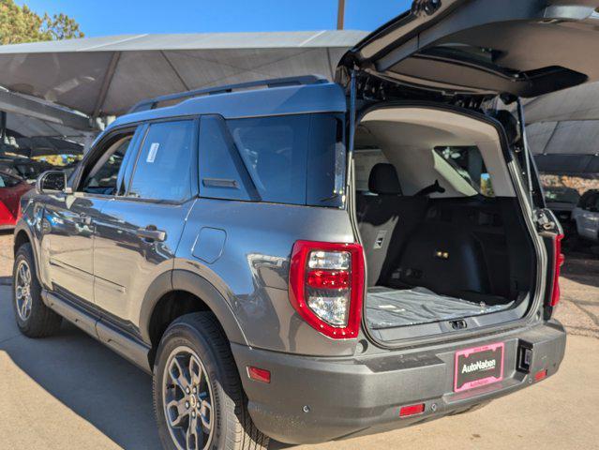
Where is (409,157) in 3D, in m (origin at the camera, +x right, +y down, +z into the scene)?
(0.84, -0.52, 4.01)

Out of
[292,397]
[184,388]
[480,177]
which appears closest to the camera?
[292,397]

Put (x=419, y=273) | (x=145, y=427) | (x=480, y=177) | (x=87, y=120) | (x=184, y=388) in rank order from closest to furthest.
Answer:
1. (x=184, y=388)
2. (x=145, y=427)
3. (x=419, y=273)
4. (x=480, y=177)
5. (x=87, y=120)

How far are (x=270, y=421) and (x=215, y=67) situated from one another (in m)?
11.3

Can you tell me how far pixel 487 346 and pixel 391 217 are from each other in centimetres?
146

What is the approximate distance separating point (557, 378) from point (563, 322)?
6.88 ft

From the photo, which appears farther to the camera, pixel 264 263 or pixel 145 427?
pixel 145 427

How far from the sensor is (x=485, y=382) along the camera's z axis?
255 centimetres

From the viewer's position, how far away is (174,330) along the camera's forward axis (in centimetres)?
272

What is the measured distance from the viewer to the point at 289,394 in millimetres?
2176

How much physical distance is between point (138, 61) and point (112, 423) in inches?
432

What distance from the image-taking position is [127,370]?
4211mm

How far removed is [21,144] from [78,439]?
3615 cm

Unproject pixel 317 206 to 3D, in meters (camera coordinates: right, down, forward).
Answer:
(0.08, -0.08, 2.28)

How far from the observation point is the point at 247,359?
229 cm

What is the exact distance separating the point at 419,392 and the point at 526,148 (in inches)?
71.3

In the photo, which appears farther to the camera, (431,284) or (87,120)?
(87,120)

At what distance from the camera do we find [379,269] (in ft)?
12.8

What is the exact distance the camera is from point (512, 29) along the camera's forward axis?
2084mm

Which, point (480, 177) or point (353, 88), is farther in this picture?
point (480, 177)

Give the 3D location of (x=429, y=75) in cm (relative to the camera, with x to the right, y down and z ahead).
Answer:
(66, -76, 268)

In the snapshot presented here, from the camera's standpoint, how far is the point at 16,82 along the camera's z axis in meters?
14.9

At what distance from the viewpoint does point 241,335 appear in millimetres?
2316
